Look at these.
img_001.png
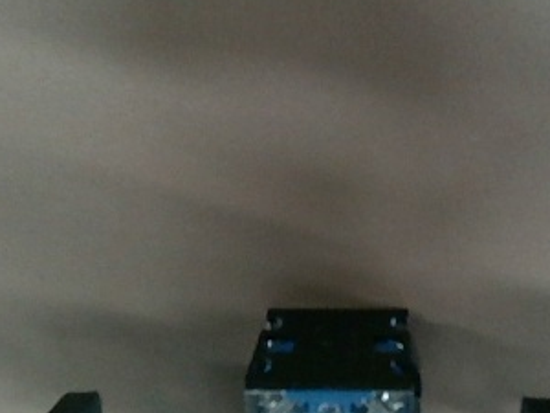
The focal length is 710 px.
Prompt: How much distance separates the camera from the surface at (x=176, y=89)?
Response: roughly 14.4 centimetres

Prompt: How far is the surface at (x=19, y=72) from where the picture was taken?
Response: roughly 14.8 centimetres

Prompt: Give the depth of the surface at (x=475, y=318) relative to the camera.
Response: roughly 15.7 centimetres

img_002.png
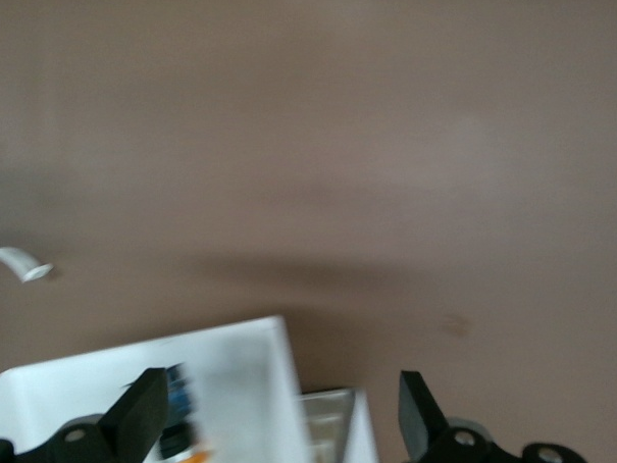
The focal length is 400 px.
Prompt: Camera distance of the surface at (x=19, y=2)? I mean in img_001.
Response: roughly 14.1 centimetres

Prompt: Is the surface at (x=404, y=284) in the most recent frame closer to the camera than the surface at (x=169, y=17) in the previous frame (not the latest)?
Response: no

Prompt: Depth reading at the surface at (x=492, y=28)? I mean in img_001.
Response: roughly 12.9 centimetres

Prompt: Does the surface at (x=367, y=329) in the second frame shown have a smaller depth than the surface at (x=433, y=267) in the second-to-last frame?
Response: no

